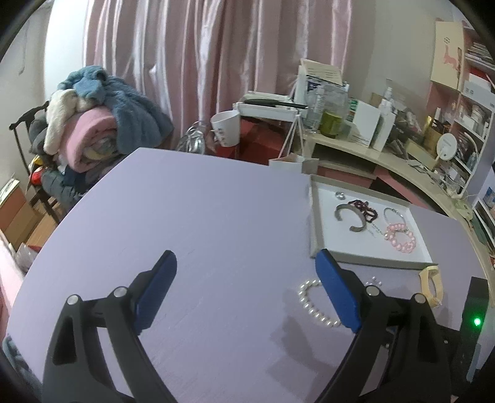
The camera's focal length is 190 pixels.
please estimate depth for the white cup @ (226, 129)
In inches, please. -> It's roughly 23 in from the lens.
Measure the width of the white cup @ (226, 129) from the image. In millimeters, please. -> Maybe 91 mm.
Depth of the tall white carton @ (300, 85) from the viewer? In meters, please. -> Depth: 0.69 m.
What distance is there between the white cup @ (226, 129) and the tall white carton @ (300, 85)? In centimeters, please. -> Around 42 cm.
